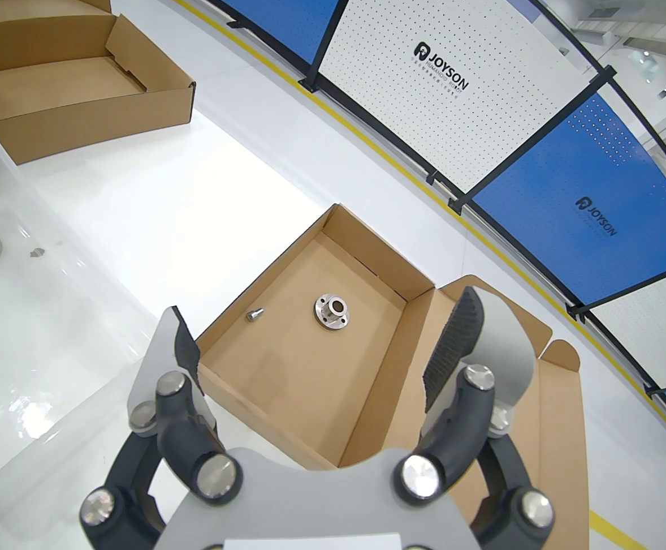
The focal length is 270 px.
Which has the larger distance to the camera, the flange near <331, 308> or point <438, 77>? point <438, 77>
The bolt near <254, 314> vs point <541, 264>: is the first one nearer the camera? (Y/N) Y
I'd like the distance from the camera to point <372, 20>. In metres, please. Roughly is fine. 1.33 metres
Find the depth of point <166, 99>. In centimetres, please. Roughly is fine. 39 centimetres
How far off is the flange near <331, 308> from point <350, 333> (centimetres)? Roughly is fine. 5 centimetres
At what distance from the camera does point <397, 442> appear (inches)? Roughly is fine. 11 inches
